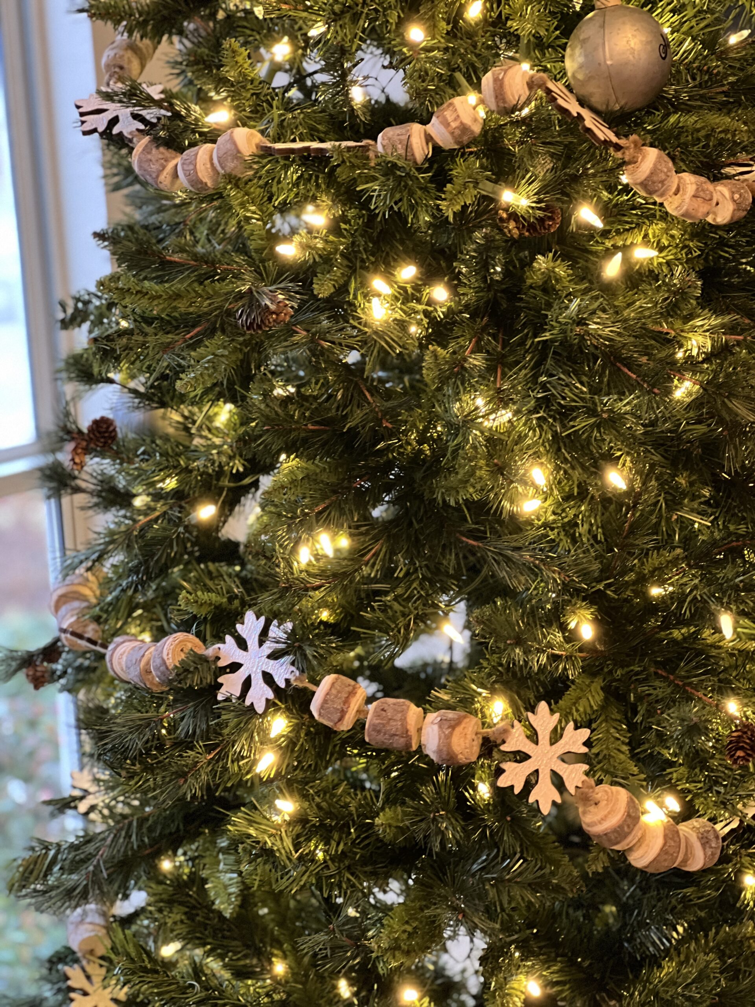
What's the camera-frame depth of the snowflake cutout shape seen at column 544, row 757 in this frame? I'd say 0.938 metres.
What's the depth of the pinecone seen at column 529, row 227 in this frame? I'd say 0.974 metres.
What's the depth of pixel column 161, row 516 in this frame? I'd say 1.147 metres.
